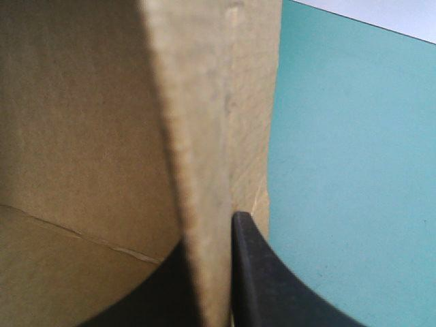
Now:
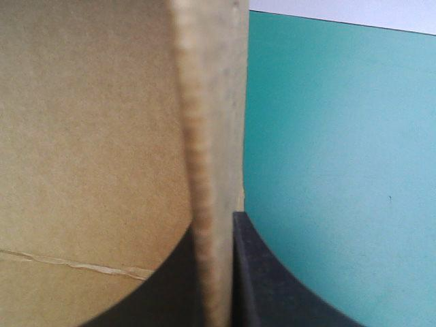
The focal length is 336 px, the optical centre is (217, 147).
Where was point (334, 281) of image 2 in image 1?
[373, 311]
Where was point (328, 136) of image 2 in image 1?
[364, 151]
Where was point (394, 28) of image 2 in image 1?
[433, 44]
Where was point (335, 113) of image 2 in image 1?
[372, 127]
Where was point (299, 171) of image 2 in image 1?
[333, 186]
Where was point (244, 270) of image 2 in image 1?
on the gripper
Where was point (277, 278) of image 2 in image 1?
on the gripper
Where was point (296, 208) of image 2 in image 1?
[331, 228]
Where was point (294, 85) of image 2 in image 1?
[327, 90]
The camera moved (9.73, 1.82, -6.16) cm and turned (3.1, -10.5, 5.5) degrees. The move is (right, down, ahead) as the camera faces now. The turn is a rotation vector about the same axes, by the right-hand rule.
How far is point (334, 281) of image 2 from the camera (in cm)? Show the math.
Same point in image 1: (373, 311)
Lens distortion: small
Corrected for the turn = (373, 311) rotated by (-3.1, 10.5, -5.5) degrees = (481, 334)
Parallax in x = 481 − 334 = 147 px
Pixels from centre = 481 − 217 = 264 px
Depth = (focal length × move right − pixels from centre × move ahead) / parallax = (336 × 9.73 − 264 × (-6.16)) / 147 = (3269.28 − (-1626.24)) / 147 = 4895.52 / 147 = 33.3 cm
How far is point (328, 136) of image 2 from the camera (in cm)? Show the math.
Same point in image 1: (364, 151)
Lens distortion: small
Corrected for the turn = (364, 151) rotated by (-3.1, 10.5, -5.5) degrees = (445, 152)
Parallax in x = 445 − 328 = 117 px
Pixels from centre = 445 − 217 = 228 px
Depth = (focal length × move right − pixels from centre × move ahead) / parallax = (336 × 9.73 − 228 × (-6.16)) / 117 = (3269.28 − (-1404.48)) / 117 = 4673.76 / 117 = 39.9 cm
